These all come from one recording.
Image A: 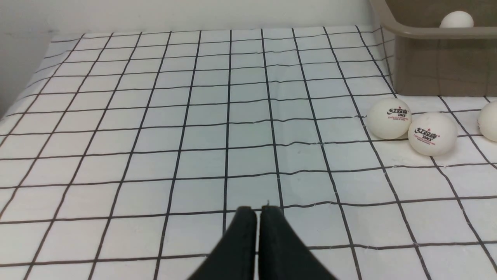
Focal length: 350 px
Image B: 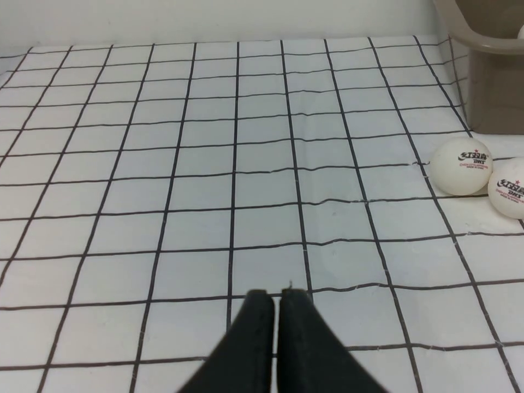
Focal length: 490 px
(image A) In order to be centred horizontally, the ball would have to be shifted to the left.
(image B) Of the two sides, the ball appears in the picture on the right.
